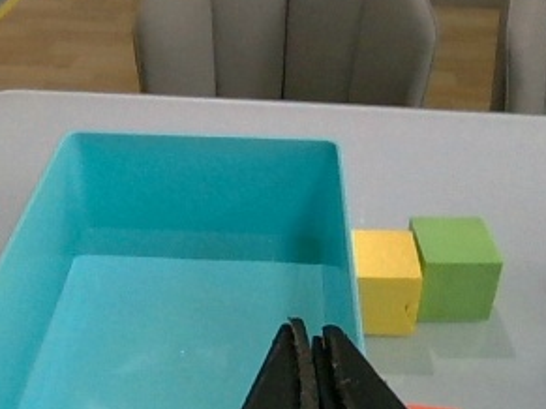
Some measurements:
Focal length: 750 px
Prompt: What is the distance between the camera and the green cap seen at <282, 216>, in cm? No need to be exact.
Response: not in the image

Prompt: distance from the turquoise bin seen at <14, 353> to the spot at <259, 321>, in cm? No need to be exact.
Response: 19

